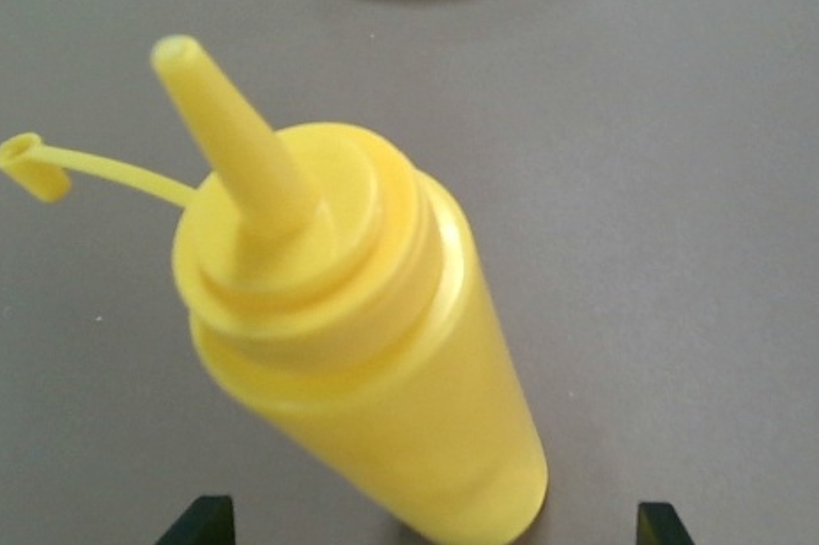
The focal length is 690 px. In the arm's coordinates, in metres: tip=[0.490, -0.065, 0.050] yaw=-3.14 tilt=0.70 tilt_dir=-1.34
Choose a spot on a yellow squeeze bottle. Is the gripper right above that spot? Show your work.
Yellow squeeze bottle: pixel (359, 354)
Going straight down, the gripper lands at: (442, 515)
Gap right in the picture ≈ 0.009 m, after correcting for the viewing angle (in raw pixels, the point is left of the landing spot)
Gap up in the picture ≈ 0.004 m
Picture right, in the arm's axes = (cos(yaw), sin(yaw)) = (cos(-3.14), sin(-3.14)) = (-1.000, -0.002)
Picture up, in the arm's axes = (-sin(yaw), cos(yaw)) = (0.002, -1.000)
Move = gap right · picture right + gap up · picture up = 0.009 · (-1.000, -0.002) + 0.004 · (0.002, -1.000) = (-0.009, -0.004) m
Goal = tip + move = (0.490, -0.065) + (-0.009, -0.004) = (0.481, -0.069) m
Distance to move = √((-0.009)² + (-0.004)²) = 0.010 m
Lined up (within 0.02 m)? 0.010 < 0.02, so yes
